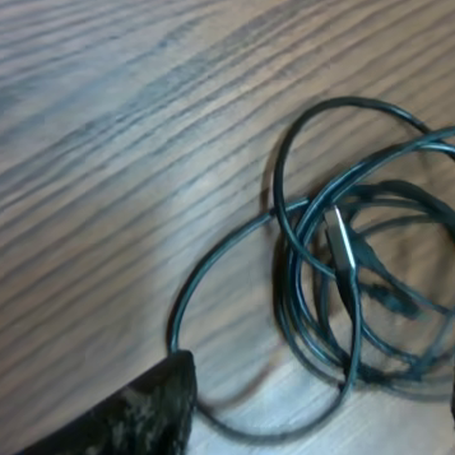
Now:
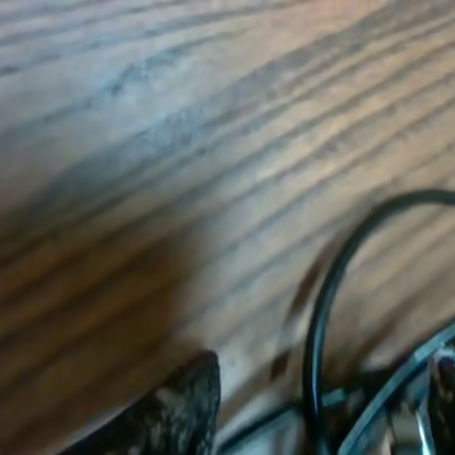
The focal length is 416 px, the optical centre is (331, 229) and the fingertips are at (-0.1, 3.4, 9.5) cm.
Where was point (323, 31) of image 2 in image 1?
[272, 5]
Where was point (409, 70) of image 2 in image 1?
[328, 25]
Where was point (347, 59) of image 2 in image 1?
[288, 20]
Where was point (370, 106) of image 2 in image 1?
[305, 48]
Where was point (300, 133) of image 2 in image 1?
[263, 65]
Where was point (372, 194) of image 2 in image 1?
[311, 100]
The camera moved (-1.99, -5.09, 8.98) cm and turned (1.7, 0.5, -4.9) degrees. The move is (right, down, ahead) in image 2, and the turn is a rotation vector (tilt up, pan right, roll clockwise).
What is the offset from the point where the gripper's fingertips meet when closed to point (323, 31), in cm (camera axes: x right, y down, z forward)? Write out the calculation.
In image 1: (272, 5)
Lens distortion: small
Without the rotation = (272, 5) rotated by (-1.7, -0.5, 4.9) degrees = (288, 16)
Disparity in x = 288 - 323 = -35 px
Pixels from centre = 288 - 331 = -43 px
Depth = (focal length · move right - pixels from centre · move ahead) / disparity = (416 · (-1.99) - (-43) · 8.98) / (-35) = (-827.84 - (-386.14)) / (-35) = -441.7 / (-35) = 12.6 cm
Right of the camera = (x - centre x) · depth / focal length = (323 - 331) · 12.6 / 416 = -0.2 cm
Down from the camera = (y - centre y) · depth / focal length = (31 - 229) · 12.6 / 416 = -6.0 cm
From the fingertips = (right, down, depth) - fingertips = (-0.2, -6.0, 12.6) - (-0.1, 3.4, 9.5) = (-0.1, -9.4, 3.1) cm
Between the fingers? no
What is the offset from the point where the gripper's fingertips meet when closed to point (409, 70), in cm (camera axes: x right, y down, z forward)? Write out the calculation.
In image 1: (328, 25)
Lens distortion: small
Without the rotation = (328, 25) rotated by (-1.7, -0.5, 4.9) degrees = (341, 40)
Disparity in x = 341 - 409 = -68 px
Pixels from centre = 341 - 331 = 10 px
Depth = (focal length · move right - pixels from centre · move ahead) / disparity = (416 · (-1.99) - 10 · 8.98) / (-68) = (-827.84 - 89.8) / (-68) = -917.64 / (-68) = 13.5 cm
Right of the camera = (x - centre x) · depth / focal length = (409 - 331) · 13.5 / 416 = 2.5 cm
Down from the camera = (y - centre y) · depth / focal length = (70 - 229) · 13.5 / 416 = -5.2 cm
From the fingertips = (right, down, depth) - fingertips = (2.5, -5.2, 13.5) - (-0.1, 3.4, 9.5) = (2.6, -8.6, 4.0) cm
Between the fingers? no
